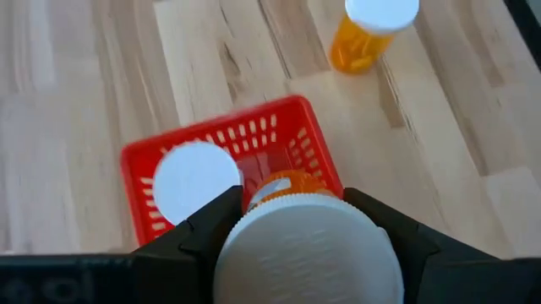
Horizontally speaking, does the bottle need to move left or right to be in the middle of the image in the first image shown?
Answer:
left
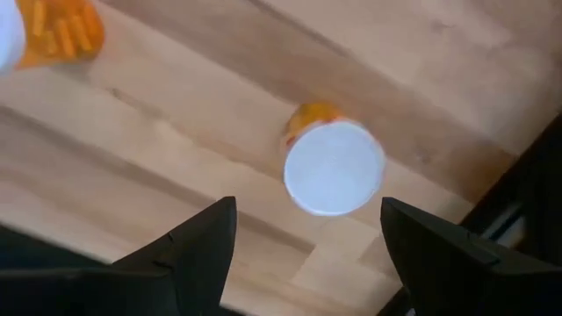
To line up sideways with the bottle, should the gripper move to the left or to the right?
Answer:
left
